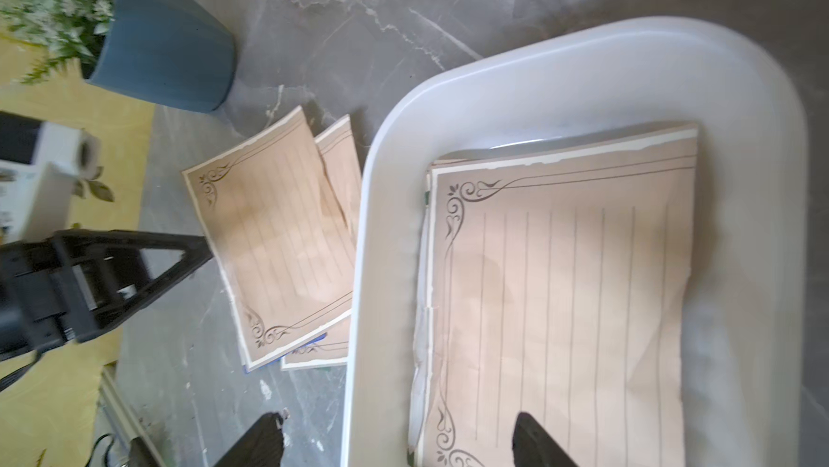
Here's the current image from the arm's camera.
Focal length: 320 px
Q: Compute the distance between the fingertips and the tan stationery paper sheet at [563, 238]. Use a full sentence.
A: From the end effector fingertips to the tan stationery paper sheet at [563, 238] it is 12.9 cm.
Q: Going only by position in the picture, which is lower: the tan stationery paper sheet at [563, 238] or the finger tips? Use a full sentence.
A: In the picture, the finger tips appear lower than the tan stationery paper sheet at [563, 238].
